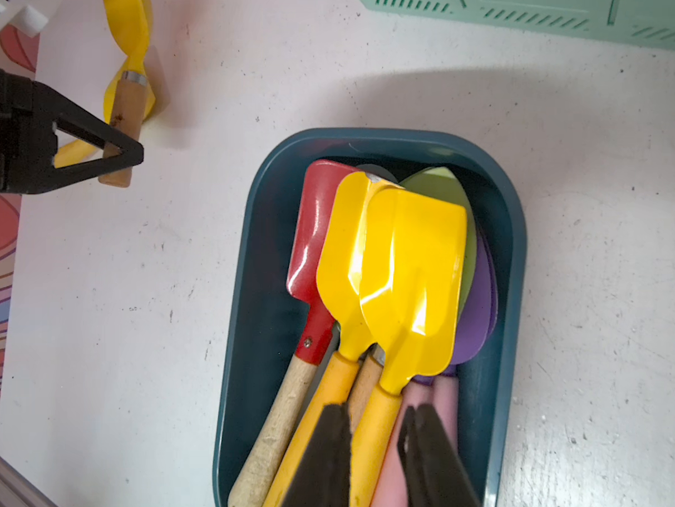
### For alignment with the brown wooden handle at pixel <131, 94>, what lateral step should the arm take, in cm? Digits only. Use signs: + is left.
22.6

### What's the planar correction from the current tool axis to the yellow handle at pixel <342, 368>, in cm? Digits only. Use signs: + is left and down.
(2.7, 8.6)

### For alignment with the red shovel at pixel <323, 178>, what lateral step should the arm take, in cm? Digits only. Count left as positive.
4.1

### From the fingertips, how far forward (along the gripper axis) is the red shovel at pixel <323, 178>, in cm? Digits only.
15.5

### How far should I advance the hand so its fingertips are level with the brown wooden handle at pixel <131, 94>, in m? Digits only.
0.272

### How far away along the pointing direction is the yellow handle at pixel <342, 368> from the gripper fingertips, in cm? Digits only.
9.6

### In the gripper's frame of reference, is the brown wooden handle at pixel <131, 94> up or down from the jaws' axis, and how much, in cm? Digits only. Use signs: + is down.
-2.8

